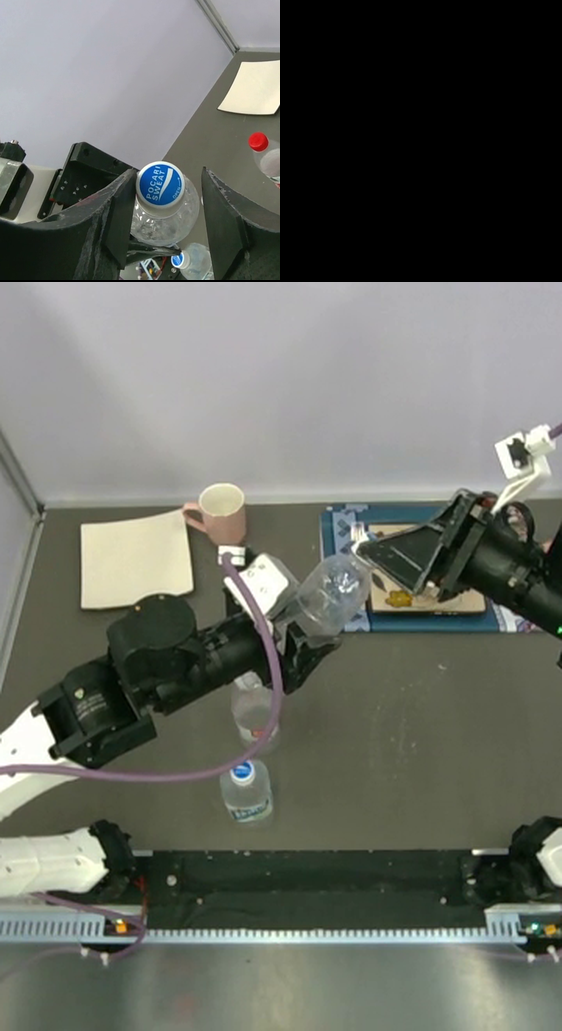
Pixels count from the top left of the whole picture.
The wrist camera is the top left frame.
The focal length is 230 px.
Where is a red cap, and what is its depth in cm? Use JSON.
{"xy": [258, 140], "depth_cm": 39.3}
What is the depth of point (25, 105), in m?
0.645
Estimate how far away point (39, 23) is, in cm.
60.3
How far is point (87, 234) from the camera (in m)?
0.061
